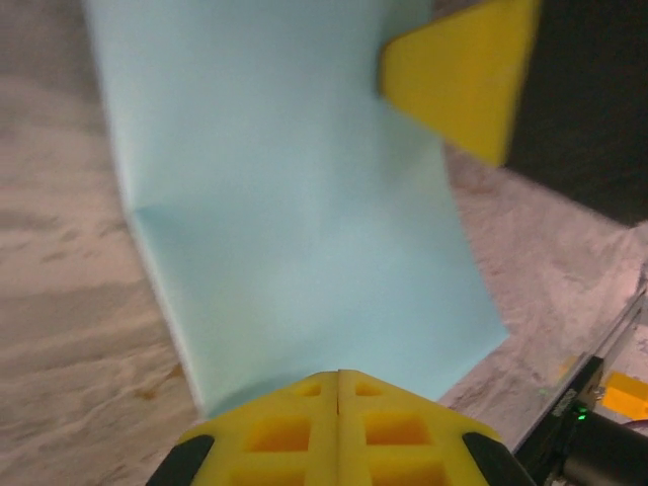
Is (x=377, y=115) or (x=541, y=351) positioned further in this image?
(x=541, y=351)

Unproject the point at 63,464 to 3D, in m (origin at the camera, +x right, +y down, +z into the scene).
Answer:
(-0.050, 0.042, 0.074)

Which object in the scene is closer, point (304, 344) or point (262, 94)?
point (262, 94)

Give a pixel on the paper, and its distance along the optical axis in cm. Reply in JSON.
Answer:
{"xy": [294, 203], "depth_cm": 9.8}

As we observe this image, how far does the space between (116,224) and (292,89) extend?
4.7cm

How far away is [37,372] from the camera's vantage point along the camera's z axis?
6.8 centimetres

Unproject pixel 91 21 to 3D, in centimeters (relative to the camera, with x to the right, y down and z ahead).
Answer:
(-3.7, -3.5, 6.2)

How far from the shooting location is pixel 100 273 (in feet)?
0.234

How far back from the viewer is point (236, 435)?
0.211ft

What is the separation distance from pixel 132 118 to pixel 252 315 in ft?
0.165

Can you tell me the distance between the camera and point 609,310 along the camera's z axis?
39.7 centimetres

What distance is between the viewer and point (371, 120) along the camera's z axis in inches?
4.30

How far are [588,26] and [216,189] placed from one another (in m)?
0.076

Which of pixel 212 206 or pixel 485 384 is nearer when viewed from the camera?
pixel 212 206

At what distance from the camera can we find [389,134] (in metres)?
0.115

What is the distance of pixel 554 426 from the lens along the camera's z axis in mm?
314

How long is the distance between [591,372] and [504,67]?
40.3 centimetres

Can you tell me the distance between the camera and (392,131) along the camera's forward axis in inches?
4.56
